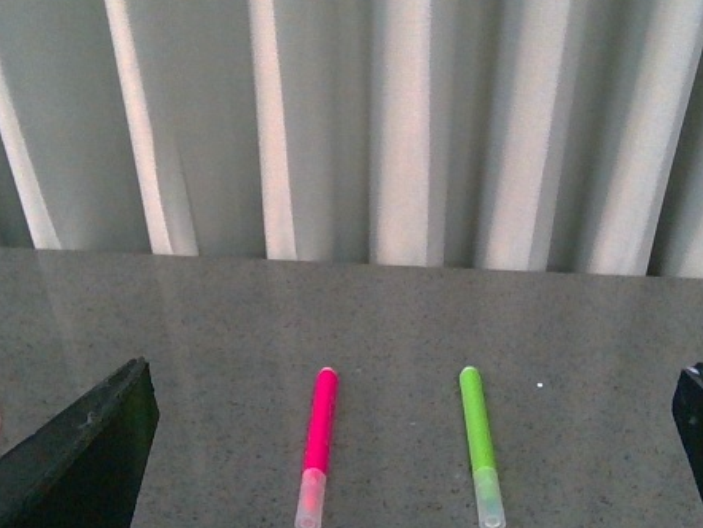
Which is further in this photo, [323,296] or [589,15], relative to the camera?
[323,296]

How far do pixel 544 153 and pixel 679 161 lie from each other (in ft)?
0.46

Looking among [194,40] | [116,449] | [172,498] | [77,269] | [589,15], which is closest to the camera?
[116,449]

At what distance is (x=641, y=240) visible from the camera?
0.61m

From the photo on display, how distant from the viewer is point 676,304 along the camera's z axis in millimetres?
591

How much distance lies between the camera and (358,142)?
2.047ft

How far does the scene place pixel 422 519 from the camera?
0.39 m

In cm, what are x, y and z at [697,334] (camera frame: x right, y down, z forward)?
(30.2, 6.2, 55.3)

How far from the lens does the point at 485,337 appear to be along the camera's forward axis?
1.801ft

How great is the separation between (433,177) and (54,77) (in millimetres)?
370

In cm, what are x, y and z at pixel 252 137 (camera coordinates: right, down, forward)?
(-9.9, -12.6, 62.9)

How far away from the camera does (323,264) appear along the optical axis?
0.66m

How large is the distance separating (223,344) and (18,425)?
16.4cm

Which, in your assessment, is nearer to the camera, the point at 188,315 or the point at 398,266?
the point at 188,315

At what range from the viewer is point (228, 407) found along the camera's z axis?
0.48 meters

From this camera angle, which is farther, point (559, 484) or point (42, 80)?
point (42, 80)

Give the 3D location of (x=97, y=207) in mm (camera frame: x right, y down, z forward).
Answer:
(-275, -61, 684)

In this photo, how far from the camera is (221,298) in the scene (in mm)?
604

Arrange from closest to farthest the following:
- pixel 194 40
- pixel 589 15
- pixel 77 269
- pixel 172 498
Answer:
pixel 172 498 → pixel 589 15 → pixel 194 40 → pixel 77 269

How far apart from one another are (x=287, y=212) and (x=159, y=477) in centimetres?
29.3

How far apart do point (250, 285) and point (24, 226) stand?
0.29 metres

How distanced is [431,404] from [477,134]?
27.1cm

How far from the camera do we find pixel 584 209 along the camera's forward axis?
2.086 feet
